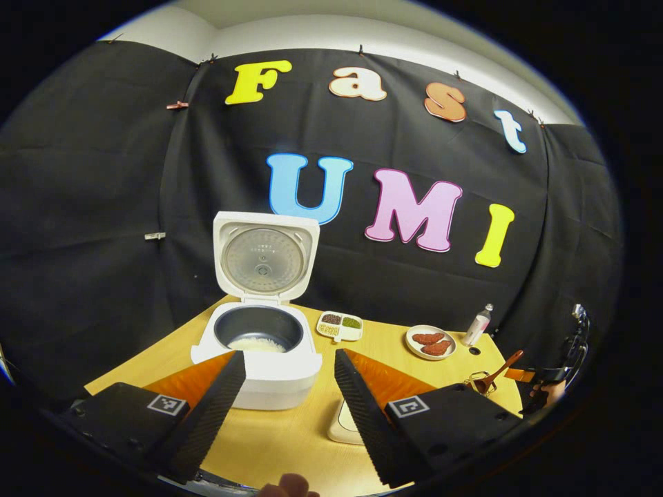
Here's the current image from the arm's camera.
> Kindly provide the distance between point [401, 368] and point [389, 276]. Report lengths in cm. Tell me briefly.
The distance from point [401, 368] to point [389, 276] is 40.7 cm.
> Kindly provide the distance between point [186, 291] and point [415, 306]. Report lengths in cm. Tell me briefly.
The distance from point [186, 291] to point [415, 306] is 106.6 cm.
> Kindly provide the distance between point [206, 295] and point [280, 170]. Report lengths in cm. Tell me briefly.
The distance from point [206, 295] to point [280, 170] is 74.9 cm.
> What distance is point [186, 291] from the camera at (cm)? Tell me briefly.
Seen from the camera, point [186, 291] lies at a depth of 88.9 cm.
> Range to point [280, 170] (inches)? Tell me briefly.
Point [280, 170] sits 30.8 in from the camera.
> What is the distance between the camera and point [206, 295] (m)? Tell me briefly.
Point [206, 295] is at a depth of 0.927 m.
